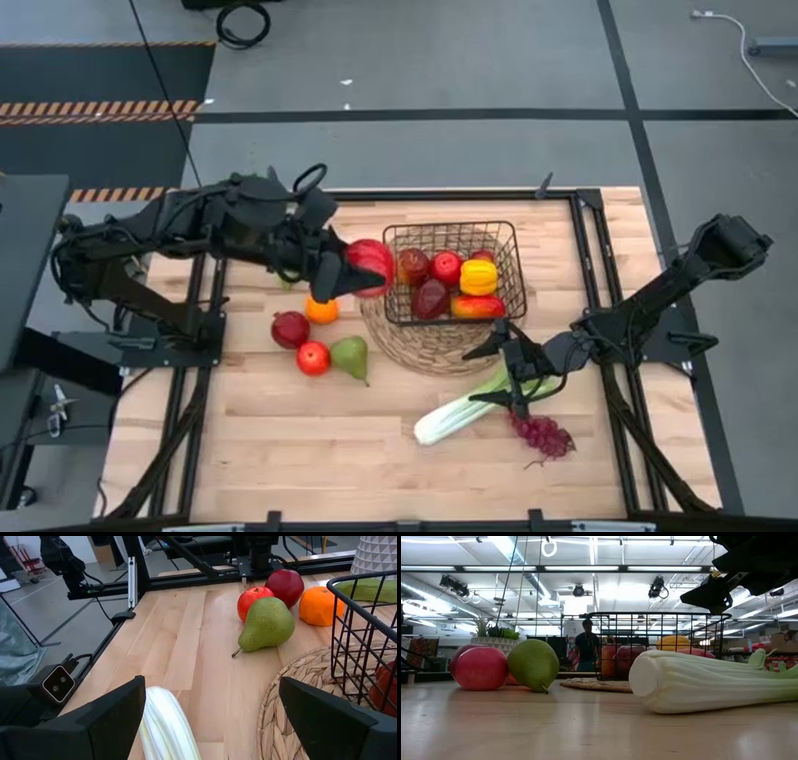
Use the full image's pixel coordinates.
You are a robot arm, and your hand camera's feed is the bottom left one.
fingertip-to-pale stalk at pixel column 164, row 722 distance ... 121 mm
